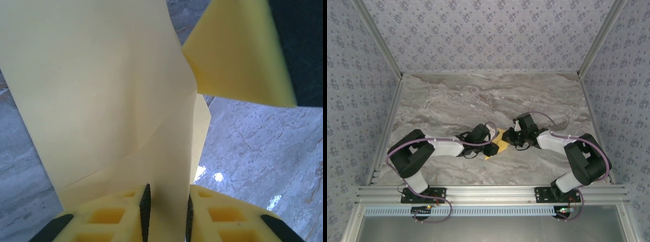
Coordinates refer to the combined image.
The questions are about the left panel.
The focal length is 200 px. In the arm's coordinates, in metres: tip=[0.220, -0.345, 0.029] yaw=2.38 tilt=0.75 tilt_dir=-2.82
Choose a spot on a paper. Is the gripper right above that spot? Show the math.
Paper: pixel (101, 91)
Where the gripper would land: (166, 195)
Gap right in the picture ≈ -0.032 m
Gap up in the picture ≈ 0.051 m
Picture right, in the arm's axes = (cos(yaw), sin(yaw)) = (cos(2.38), sin(2.38)) = (-0.724, 0.690)
Picture up, in the arm's axes = (-sin(yaw), cos(yaw)) = (-0.690, -0.724)
Move = gap right × picture right + gap up × picture up = -0.032 × (-0.724, 0.690) + 0.051 × (-0.690, -0.724) = (-0.012, -0.059) m
Goal = tip + move = (0.220, -0.345) + (-0.012, -0.059) = (0.208, -0.404) m
Distance to move = √((-0.012)² + (-0.059)²) = 0.060 m
Lined up (within 0.02 m)? 0.060 ≥ 0.02, so no
